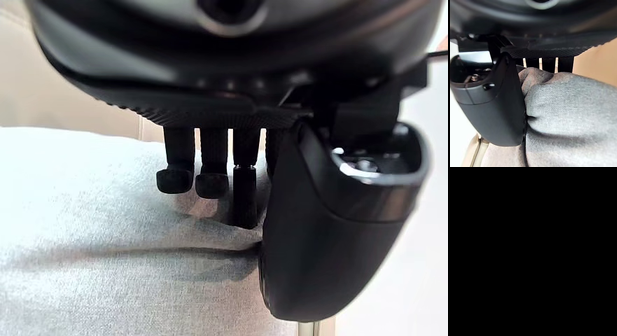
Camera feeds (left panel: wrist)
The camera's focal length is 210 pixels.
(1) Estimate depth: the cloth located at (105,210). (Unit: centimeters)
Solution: 10 cm
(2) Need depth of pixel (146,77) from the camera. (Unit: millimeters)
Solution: 48 mm
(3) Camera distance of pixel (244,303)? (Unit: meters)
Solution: 0.10 m
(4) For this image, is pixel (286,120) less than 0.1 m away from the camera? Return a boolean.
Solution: true
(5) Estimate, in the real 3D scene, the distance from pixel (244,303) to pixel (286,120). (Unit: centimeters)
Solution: 9 cm
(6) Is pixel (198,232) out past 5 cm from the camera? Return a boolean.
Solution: true
